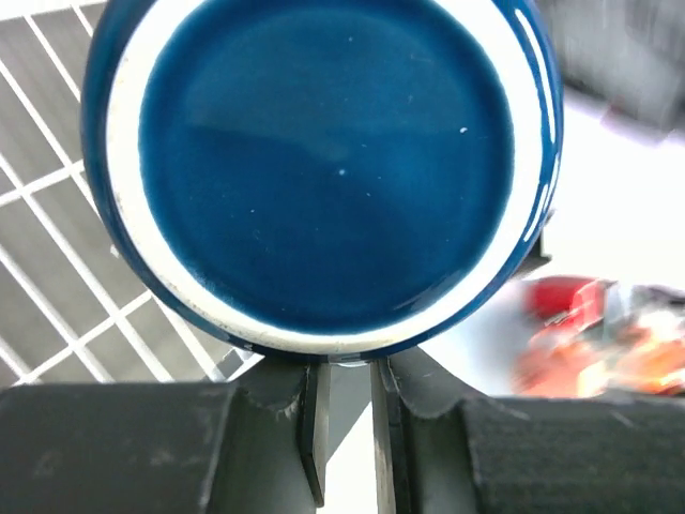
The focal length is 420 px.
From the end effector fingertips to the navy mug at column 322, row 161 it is 7.6 centimeters.
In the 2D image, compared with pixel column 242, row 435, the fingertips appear higher.
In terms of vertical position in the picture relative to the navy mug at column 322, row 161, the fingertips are further down.
